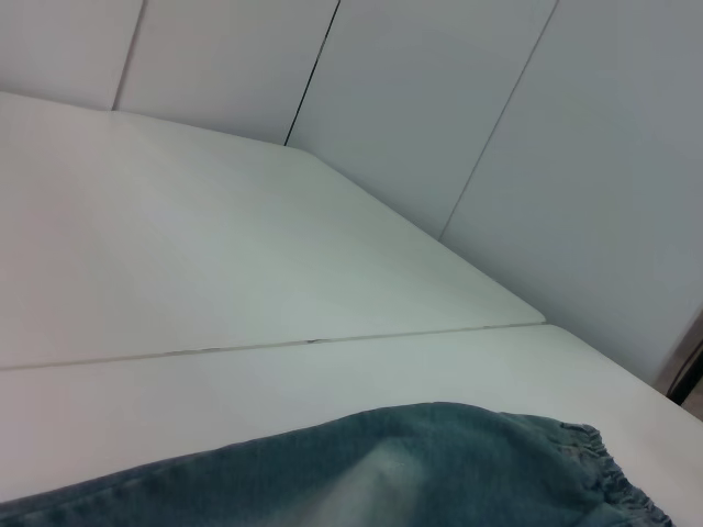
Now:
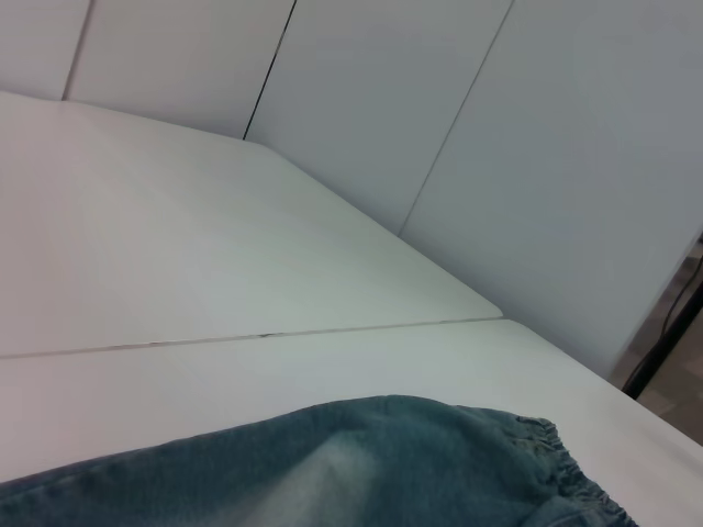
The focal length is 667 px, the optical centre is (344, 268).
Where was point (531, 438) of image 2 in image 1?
[575, 445]
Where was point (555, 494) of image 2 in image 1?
[601, 501]
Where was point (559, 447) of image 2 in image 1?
[603, 453]
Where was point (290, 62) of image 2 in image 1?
[330, 68]
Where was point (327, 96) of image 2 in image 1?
[367, 101]
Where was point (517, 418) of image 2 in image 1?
[561, 425]
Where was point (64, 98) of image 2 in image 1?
[114, 107]
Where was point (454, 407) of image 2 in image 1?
[498, 414]
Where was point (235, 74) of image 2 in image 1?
[277, 81]
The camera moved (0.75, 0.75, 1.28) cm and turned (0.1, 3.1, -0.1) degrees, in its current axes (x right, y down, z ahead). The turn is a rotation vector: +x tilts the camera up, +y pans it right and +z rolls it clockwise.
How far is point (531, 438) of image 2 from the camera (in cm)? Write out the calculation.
In image 1: (575, 445)
Lens distortion: small
Corrected for the turn = (575, 445) rotated by (-0.1, -3.1, 0.1) degrees = (535, 444)
Disparity in y = 444 - 438 = 6 px, too small to triangulate
Estimated depth ≈ 54.1 cm
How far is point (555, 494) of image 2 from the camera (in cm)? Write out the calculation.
In image 1: (601, 501)
Lens distortion: small
Corrected for the turn = (601, 501) rotated by (-0.1, -3.1, 0.1) degrees = (560, 498)
Disparity in x = 560 - 555 = 5 px, too small to triangulate
Estimated depth ≈ 49.1 cm
